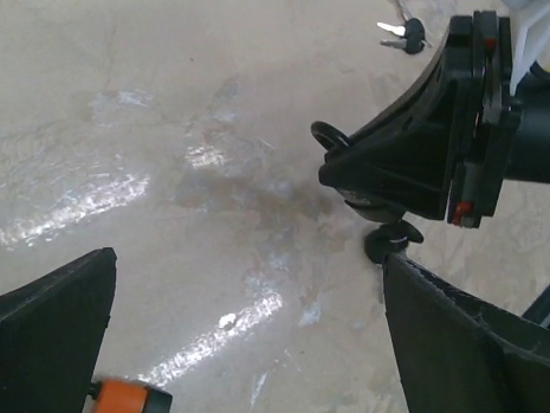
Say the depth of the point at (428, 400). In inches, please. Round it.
4
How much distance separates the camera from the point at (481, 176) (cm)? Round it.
22
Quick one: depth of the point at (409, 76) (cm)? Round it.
47
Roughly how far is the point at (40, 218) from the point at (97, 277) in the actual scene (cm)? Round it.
18
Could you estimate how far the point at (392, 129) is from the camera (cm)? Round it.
25
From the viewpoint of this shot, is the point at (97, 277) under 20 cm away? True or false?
True.
